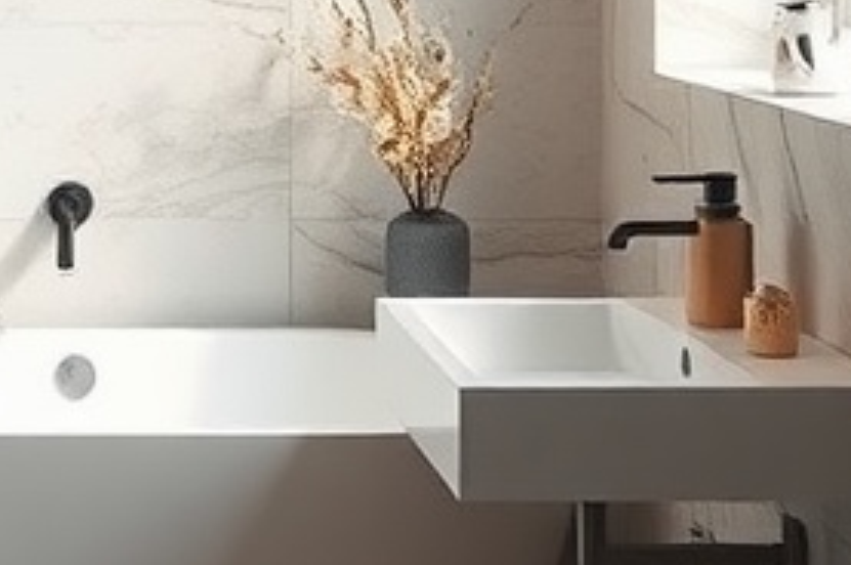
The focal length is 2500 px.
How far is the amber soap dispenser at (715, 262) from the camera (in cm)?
314.3
